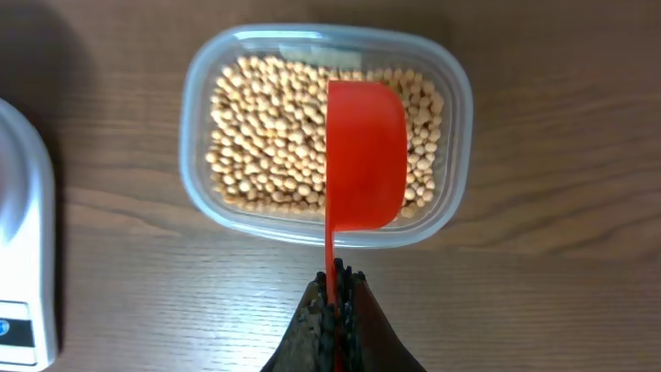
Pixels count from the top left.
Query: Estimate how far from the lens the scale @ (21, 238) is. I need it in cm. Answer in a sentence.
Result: The scale @ (21, 238) has a depth from the camera of 24.8 centimetres.
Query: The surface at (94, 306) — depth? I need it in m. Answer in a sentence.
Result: The surface at (94, 306) is at a depth of 0.274 metres.
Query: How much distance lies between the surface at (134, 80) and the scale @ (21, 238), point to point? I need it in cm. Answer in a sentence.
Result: The distance from the surface at (134, 80) to the scale @ (21, 238) is 14.5 centimetres.
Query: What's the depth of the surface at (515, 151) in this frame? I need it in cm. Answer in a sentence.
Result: Looking through the camera, the surface at (515, 151) is about 24.9 centimetres away.
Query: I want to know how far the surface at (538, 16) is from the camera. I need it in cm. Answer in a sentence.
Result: Measured from the camera, the surface at (538, 16) is 24.3 centimetres away.
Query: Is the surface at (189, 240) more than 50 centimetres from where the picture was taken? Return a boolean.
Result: False
